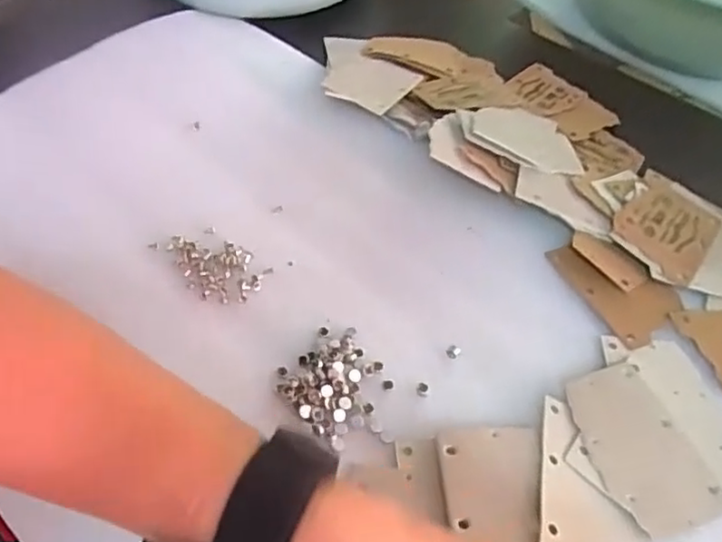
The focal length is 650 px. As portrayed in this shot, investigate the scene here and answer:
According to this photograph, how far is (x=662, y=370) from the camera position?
37.6 centimetres

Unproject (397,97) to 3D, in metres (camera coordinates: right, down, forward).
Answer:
(0.026, -0.130, 0.503)

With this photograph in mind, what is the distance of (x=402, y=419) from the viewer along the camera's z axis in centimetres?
34.2

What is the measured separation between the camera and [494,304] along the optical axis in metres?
0.393

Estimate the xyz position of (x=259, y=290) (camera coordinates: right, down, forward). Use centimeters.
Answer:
(-6.1, 1.2, 38.5)

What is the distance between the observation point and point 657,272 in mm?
410

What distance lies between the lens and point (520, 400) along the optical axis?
348 mm

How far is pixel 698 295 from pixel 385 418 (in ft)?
0.686

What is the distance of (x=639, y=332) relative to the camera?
392 mm

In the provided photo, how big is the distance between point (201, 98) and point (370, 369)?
0.821 feet

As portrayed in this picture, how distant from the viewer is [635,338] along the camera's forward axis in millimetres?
390

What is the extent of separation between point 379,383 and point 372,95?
0.755 feet

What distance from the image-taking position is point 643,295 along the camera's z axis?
1.333 ft

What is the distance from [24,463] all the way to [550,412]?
253 mm

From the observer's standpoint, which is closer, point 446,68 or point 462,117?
point 462,117

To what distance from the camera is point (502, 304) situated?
393 mm

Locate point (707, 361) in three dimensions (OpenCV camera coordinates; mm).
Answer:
(192, 51, 387)

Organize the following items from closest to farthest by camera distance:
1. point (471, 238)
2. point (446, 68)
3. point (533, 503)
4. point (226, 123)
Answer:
point (533, 503), point (471, 238), point (226, 123), point (446, 68)

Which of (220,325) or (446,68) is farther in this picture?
(446,68)

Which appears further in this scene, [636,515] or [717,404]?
[717,404]

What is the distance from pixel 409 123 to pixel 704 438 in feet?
0.904

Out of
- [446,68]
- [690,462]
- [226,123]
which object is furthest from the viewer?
[446,68]

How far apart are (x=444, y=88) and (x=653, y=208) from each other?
0.177m
